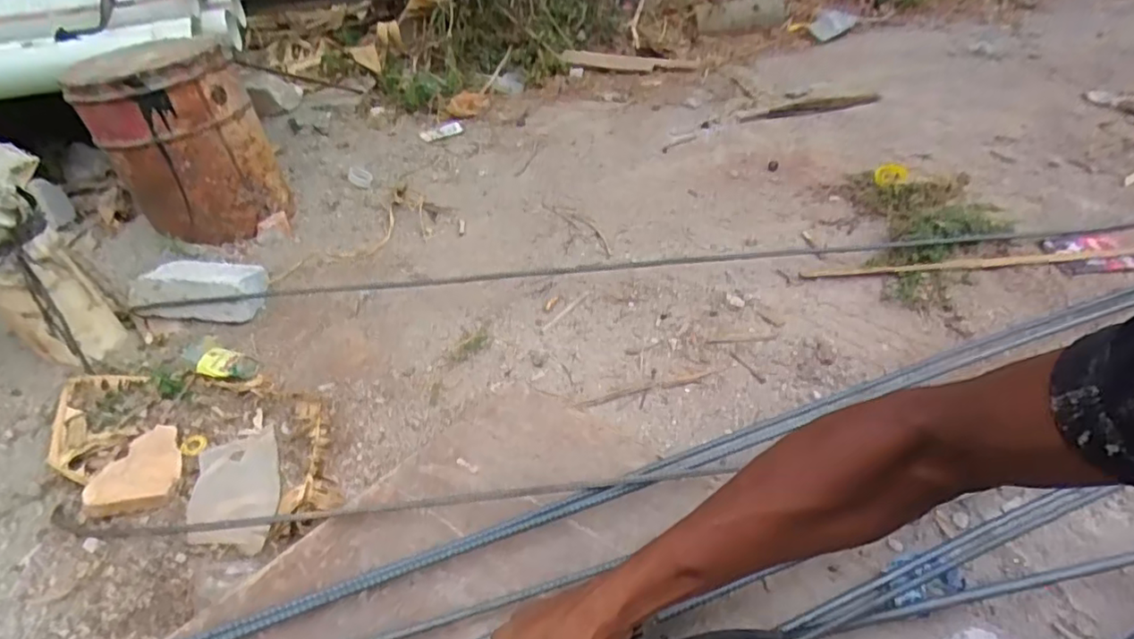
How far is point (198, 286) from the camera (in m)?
0.985
